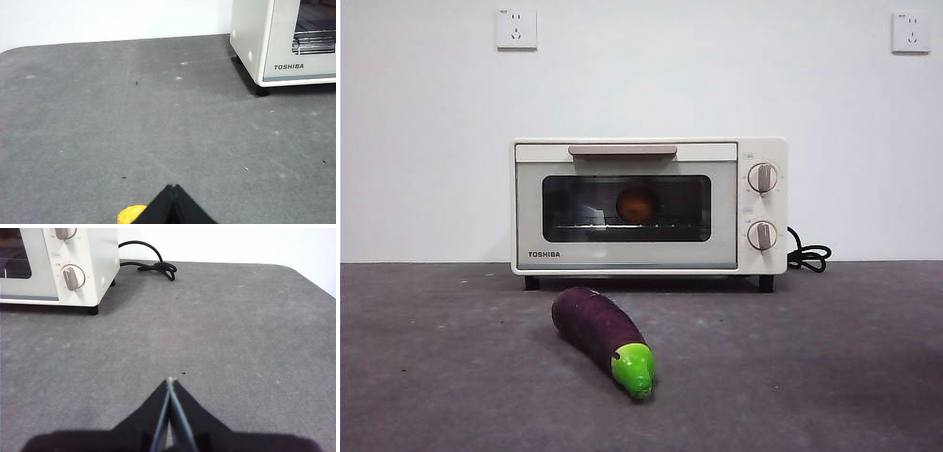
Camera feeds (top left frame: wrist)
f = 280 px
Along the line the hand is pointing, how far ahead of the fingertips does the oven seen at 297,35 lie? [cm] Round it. 28 centimeters
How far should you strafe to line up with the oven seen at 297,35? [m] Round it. right 0.16 meters
